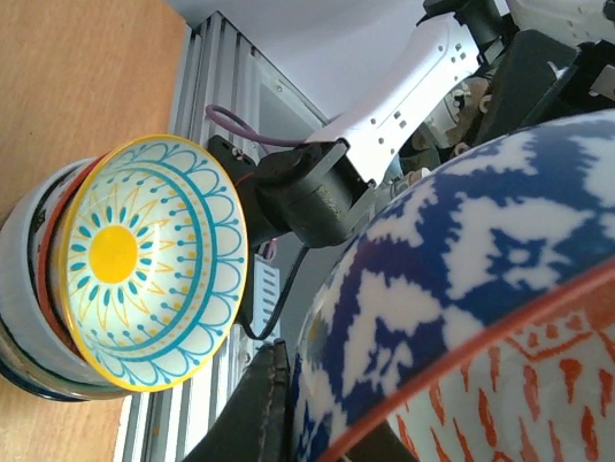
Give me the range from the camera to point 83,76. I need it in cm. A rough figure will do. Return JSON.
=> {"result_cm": 37}
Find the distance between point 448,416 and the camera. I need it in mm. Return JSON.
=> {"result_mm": 116}
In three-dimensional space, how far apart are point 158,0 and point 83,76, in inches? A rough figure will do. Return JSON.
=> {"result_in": 7}
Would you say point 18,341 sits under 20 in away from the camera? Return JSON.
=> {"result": true}
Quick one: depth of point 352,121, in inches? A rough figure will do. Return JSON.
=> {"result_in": 15}
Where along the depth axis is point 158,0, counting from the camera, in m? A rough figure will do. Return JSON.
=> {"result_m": 0.49}
